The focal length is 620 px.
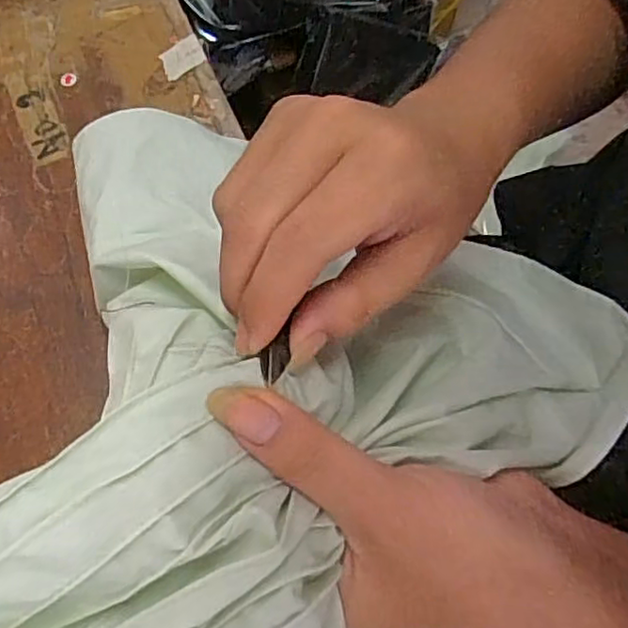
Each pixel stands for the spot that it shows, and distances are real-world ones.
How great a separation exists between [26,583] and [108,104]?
281mm

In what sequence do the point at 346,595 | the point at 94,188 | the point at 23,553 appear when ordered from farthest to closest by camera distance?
the point at 94,188 > the point at 346,595 > the point at 23,553

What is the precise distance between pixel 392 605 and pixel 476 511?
37 mm

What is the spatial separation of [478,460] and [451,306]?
0.260 ft

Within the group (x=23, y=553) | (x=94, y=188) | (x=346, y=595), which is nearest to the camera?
(x=23, y=553)

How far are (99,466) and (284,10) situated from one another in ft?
2.974

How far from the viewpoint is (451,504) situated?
197 mm

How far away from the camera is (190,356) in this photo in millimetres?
214

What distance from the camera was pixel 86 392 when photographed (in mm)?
291

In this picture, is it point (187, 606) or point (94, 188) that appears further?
point (94, 188)

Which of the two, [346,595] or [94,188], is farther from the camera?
[94,188]

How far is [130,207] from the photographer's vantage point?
11.10 inches

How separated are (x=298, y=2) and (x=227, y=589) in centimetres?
92.1

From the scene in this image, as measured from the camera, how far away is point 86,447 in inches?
6.96

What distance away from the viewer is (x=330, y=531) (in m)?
0.200

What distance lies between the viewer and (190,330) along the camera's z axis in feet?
0.755

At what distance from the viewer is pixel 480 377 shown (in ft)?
0.822

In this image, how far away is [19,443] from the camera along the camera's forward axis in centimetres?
28.0

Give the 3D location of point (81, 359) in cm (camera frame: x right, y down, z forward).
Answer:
(-11.7, 2.1, 29.7)

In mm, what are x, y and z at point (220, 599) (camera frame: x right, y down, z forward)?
(-27, 74, 174)

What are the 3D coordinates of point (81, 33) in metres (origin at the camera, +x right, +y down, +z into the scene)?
(-0.156, -0.188, 0.376)

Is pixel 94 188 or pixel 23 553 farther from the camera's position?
pixel 94 188

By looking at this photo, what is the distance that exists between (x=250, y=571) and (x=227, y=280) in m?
0.085
